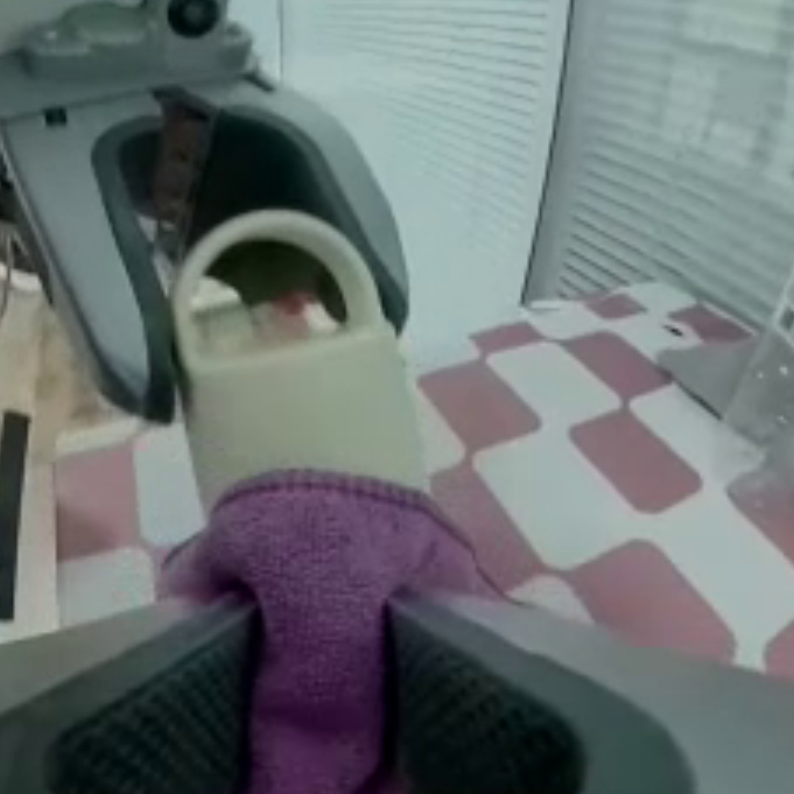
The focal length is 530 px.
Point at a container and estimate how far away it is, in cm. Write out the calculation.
Location: (295, 362)
Endpoints: (182, 368), (401, 342)
Apparent size = √((401 − 182)² + (368 − 342)²) = 221 px
Real size ≈ 4.9 cm
Distance = focal length × real size ÷ apparent size = 530 × 4.9 ÷ 221 = 11.8 cm
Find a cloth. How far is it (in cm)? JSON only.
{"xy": [309, 673], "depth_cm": 9.4}
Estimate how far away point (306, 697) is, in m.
0.094
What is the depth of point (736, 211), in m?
0.452
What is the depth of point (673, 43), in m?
0.461
